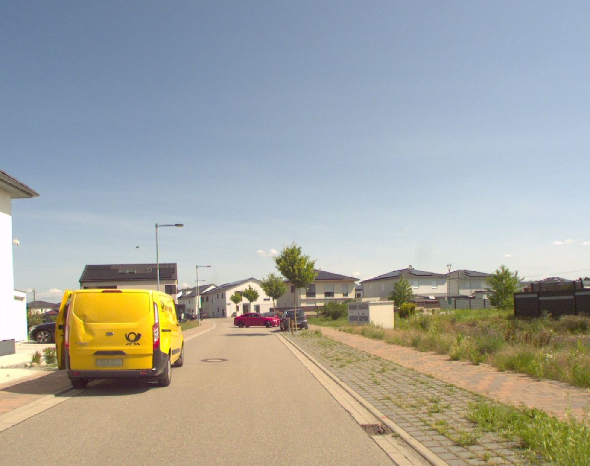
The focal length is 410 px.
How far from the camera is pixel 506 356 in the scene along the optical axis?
935cm

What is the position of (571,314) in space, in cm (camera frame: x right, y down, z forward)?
(1709, 516, 2700)

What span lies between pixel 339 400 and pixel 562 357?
16.7 feet

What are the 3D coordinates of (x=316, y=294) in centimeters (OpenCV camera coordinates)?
(325, 967, 6560)

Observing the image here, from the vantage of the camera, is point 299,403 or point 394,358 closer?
point 299,403

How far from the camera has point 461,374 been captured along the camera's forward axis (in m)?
8.50

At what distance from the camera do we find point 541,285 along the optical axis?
31.8 m

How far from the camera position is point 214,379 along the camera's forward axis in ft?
29.1

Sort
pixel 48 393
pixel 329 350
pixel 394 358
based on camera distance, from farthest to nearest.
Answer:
pixel 329 350 > pixel 394 358 > pixel 48 393

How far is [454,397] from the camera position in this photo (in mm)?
6531

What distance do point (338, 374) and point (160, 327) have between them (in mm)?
4216

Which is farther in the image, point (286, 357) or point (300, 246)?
point (300, 246)

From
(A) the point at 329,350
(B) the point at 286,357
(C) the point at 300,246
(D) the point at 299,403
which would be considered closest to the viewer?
(D) the point at 299,403

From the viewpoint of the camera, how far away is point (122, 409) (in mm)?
5999

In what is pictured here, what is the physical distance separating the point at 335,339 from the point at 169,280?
45829mm

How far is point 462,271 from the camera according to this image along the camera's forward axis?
81350 millimetres

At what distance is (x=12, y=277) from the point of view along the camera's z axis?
545 inches

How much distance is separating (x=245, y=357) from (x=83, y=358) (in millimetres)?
6529

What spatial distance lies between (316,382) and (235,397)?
2.21 meters

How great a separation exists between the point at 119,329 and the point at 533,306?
1265 inches

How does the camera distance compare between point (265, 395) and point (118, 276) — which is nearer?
point (265, 395)

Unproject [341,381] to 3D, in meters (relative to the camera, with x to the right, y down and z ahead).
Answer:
(0.96, 3.04, 8.36)

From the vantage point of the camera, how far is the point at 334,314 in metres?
42.4
